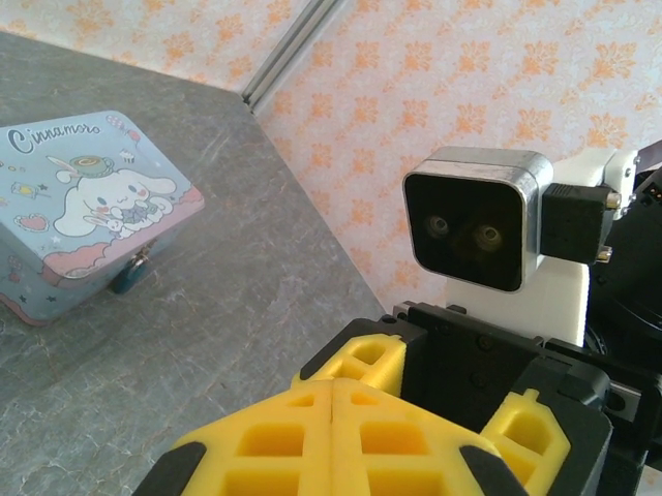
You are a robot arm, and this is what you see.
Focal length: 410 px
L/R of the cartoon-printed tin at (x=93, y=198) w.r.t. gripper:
Left.
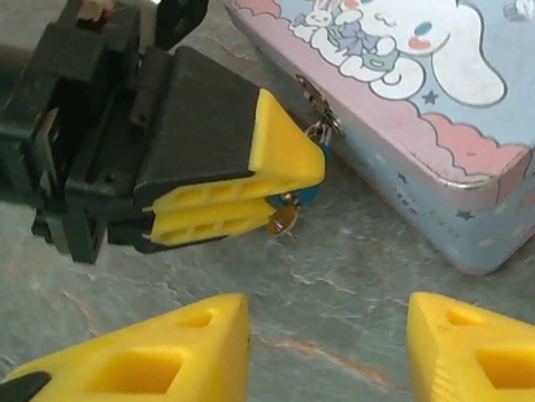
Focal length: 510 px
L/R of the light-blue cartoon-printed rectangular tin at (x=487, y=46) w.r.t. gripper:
Right.
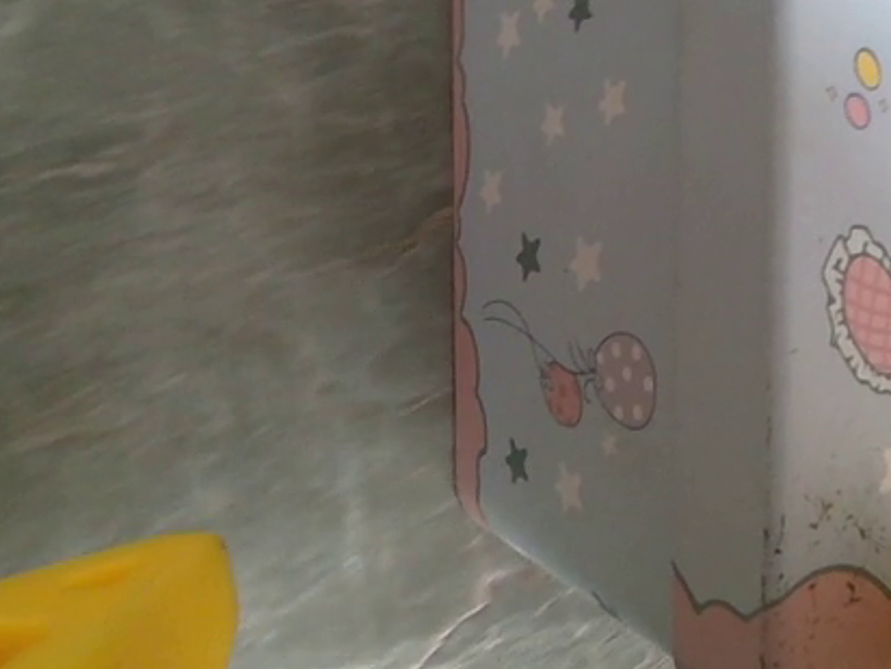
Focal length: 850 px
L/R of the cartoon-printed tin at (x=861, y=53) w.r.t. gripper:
Right.
